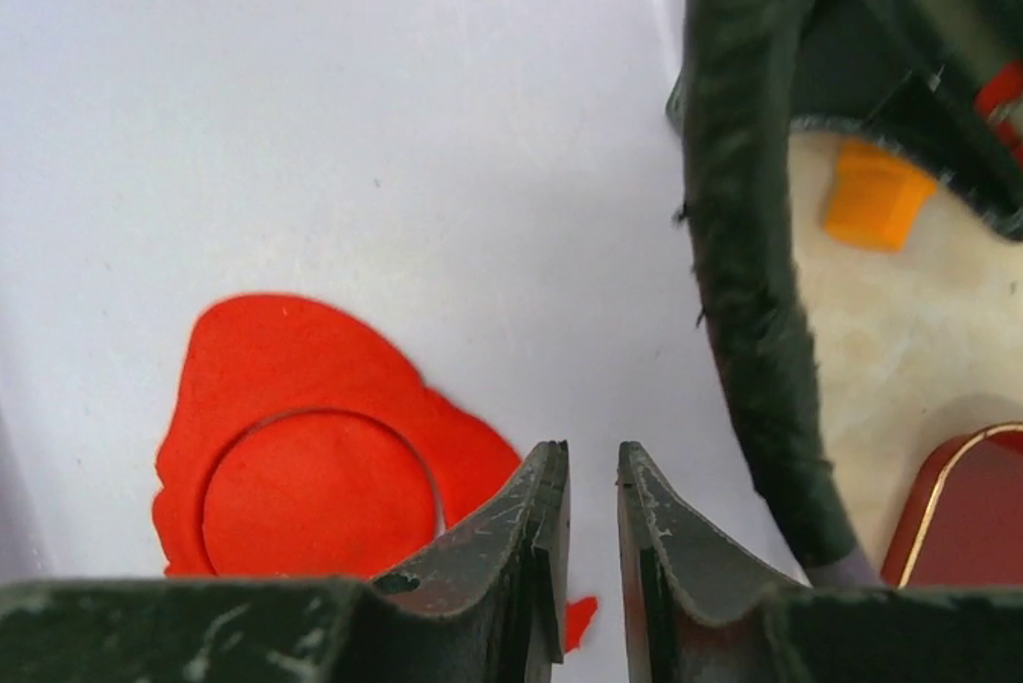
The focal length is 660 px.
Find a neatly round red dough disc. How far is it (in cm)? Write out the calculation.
Location: (319, 495)
Edge pixels: (207, 493), (432, 493)
Apparent size = 432 - 207 = 225 px
Real size ~ 6.2 cm
Depth = focal length * real size / apparent size = 660 * 6.2 / 225 = 18.2 cm
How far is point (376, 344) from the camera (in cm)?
19.1
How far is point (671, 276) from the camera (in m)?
0.209
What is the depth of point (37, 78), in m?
0.171
